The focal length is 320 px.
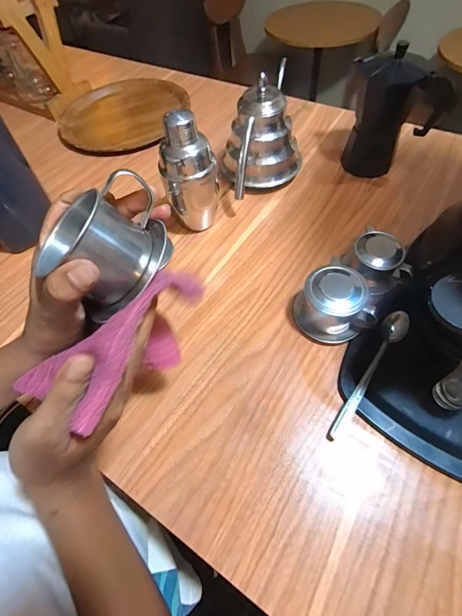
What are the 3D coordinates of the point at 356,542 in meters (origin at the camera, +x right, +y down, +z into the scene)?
(0.119, 0.221, 0.297)

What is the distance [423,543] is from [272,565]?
0.144 m

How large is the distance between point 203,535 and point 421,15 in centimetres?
229.2

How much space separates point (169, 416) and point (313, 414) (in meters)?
0.168

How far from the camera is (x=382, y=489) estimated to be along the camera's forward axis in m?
0.317

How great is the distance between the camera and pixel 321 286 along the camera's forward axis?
1.233 feet

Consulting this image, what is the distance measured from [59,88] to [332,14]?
1469 mm

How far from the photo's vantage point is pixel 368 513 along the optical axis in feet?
1.010

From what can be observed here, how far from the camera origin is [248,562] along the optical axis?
295mm

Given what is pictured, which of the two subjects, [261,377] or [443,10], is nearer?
[261,377]

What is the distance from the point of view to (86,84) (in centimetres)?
77.2

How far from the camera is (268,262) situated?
0.483 m

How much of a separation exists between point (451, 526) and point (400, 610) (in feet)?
0.291

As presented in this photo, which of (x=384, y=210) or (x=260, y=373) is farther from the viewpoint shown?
(x=384, y=210)

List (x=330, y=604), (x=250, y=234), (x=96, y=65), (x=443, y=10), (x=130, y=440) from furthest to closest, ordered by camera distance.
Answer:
1. (x=443, y=10)
2. (x=96, y=65)
3. (x=250, y=234)
4. (x=130, y=440)
5. (x=330, y=604)

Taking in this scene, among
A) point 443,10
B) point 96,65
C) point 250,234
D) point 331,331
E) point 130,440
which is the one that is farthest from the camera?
point 443,10

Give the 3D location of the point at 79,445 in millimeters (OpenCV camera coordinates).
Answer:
(-92, 84, 192)

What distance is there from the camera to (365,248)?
1.347ft

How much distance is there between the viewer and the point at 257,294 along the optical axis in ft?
1.488

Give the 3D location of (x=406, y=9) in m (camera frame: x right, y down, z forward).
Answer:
(0.861, -1.467, 1.549)

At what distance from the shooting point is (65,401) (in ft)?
0.587

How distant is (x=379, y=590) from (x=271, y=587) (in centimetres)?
9.5
